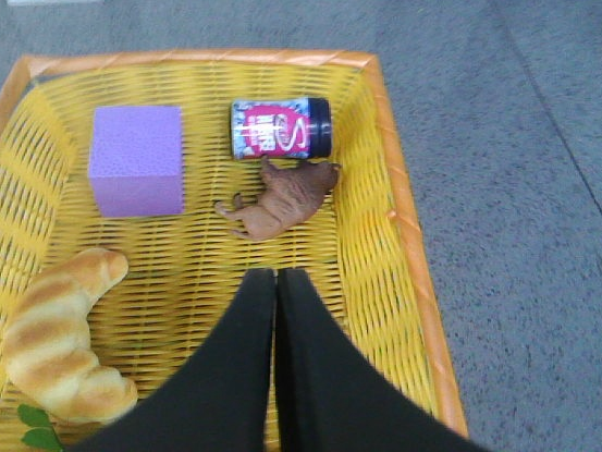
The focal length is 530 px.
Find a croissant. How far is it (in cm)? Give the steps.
Position in the image: (52, 365)
Opposite edges: (62, 264), (73, 422)
Span in pixels = sqrt((73 - 62)**2 + (422 - 264)**2) = 158 px
Real span ~ 9.7 cm
Depth = focal length * real span / span in pixels = 530 * 9.7 / 158 = 32.5 cm
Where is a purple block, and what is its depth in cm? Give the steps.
Position in the image: (134, 171)
Opposite edges: (133, 106), (136, 215)
Span in pixels = sqrt((136 - 133)**2 + (215 - 106)**2) = 109 px
Real span ~ 8.0 cm
Depth = focal length * real span / span in pixels = 530 * 8.0 / 109 = 38.9 cm
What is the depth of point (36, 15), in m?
0.557
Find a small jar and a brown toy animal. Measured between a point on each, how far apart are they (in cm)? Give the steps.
Small jar: at (284, 127), depth ~ 41.0 cm
Brown toy animal: at (294, 195), depth ~ 38.8 cm
Gap in the image plane ~ 5.1 cm
Depth gap = 41.0 - 38.8 = 2.2 cm
Straight-line distance = sqrt(gap in the image plane**2 + depth gap**2) = sqrt(5.1**2 + 2.2**2) = 5.6 cm
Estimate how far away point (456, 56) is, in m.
0.530
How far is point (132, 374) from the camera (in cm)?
34.2
